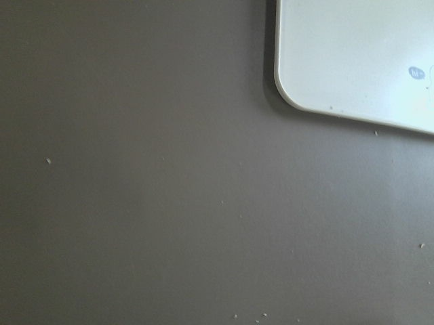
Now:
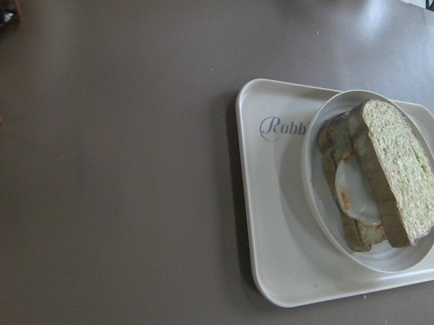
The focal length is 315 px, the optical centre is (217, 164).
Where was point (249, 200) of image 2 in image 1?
[280, 11]
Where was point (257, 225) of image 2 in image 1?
[284, 40]
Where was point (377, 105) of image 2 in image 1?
out of view
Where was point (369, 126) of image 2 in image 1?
out of view
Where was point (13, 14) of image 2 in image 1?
out of view
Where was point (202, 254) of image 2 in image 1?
[232, 49]
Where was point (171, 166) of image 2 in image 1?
out of view
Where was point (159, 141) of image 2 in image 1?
out of view
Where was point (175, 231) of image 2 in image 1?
[210, 22]
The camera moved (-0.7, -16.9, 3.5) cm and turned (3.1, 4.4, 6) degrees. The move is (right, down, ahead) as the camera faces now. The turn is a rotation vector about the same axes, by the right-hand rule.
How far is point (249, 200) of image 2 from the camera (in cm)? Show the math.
Match in image 1: (280, 11)
Lens distortion: small
Without the rotation = (280, 11) rotated by (-3.1, -4.4, -6) degrees = (239, 29)
Shift in y = 29 - 200 = -171 px
Pixels from centre = 29 - 164 = -135 px
Depth = (focal length * move down - pixels from centre * move ahead) / shift = (315 * (-16.9) - (-135) * 3.5) / (-171) = (-5323.5 - (-472.5)) / (-171) = -4851 / (-171) = 28.4 cm
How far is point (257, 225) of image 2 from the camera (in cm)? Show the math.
Match in image 1: (284, 40)
Lens distortion: small
Without the rotation = (284, 40) rotated by (-3.1, -4.4, -6) degrees = (246, 56)
Shift in y = 56 - 225 = -169 px
Pixels from centre = 56 - 164 = -108 px
Depth = (focal length * move down - pixels from centre * move ahead) / shift = (315 * (-16.9) - (-108) * 3.5) / (-169) = (-5323.5 - (-378)) / (-169) = -4945.5 / (-169) = 29.3 cm
